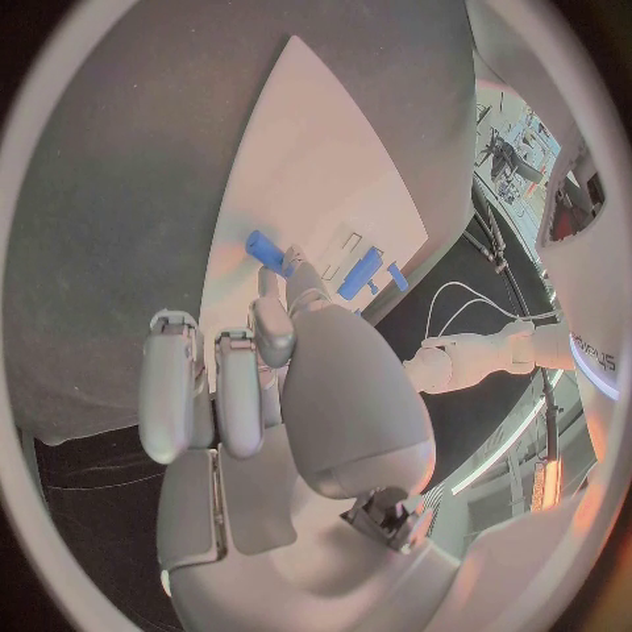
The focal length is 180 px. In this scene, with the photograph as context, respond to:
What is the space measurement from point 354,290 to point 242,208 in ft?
0.506

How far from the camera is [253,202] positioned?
10.0cm

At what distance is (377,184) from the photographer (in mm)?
143

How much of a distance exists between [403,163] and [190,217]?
18.8cm

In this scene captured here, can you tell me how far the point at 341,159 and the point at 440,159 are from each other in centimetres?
16.7

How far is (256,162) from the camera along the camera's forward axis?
0.271ft

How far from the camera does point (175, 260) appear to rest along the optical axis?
98mm

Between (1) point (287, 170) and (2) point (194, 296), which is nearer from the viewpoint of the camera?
(1) point (287, 170)

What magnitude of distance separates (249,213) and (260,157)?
3.1cm

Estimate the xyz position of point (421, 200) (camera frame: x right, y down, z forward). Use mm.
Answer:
(159, -130, 201)

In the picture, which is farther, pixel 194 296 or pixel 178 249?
pixel 194 296

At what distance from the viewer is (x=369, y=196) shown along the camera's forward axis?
149 millimetres

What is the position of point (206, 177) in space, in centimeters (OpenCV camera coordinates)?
(-5.7, -6.1, 7.6)

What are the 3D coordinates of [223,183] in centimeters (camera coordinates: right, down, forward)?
(-5.0, -6.1, 8.5)

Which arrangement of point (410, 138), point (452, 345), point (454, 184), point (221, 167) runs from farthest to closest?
1. point (452, 345)
2. point (454, 184)
3. point (410, 138)
4. point (221, 167)

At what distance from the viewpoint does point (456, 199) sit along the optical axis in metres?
0.261

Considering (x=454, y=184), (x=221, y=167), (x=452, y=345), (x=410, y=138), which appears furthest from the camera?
(x=452, y=345)

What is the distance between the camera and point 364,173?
0.412 feet

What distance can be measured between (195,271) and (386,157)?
17.4 centimetres

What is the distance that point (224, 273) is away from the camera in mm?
127

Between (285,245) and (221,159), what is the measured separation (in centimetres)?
7.5

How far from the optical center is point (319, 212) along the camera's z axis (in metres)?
0.135

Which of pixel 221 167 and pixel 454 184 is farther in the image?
pixel 454 184
